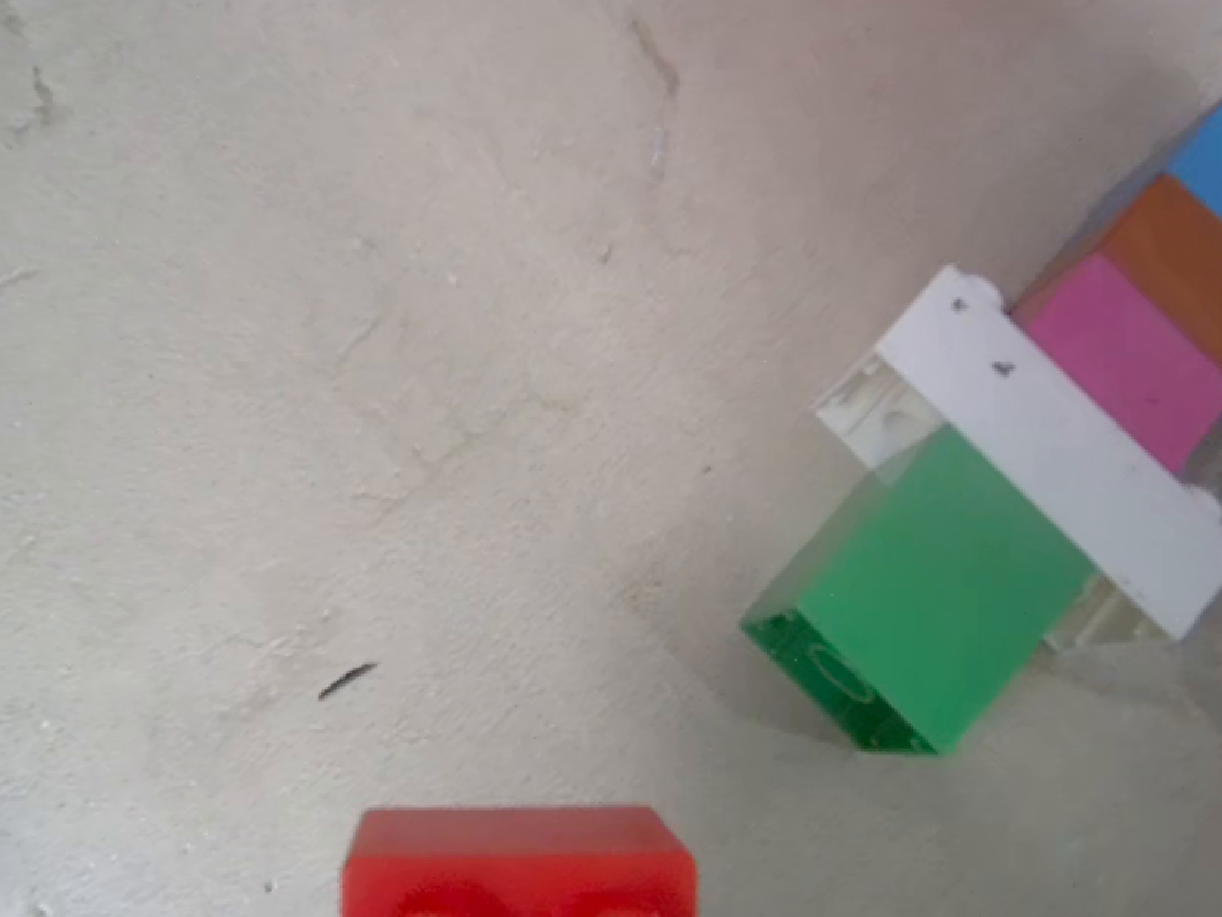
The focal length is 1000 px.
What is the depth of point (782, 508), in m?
0.188
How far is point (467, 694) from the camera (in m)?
0.180
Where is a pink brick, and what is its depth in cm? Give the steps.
Location: (1091, 321)
Edges: (1053, 283), (1208, 431)
Span in pixels = sqrt((1208 - 1053)**2 + (431 - 283)**2) = 214 px
Actual span ~ 3.3 cm
Distance from the camera = focal length * actual span / span in pixels = 1000 * 3.3 / 214 = 15.4 cm
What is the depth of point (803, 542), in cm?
18.7
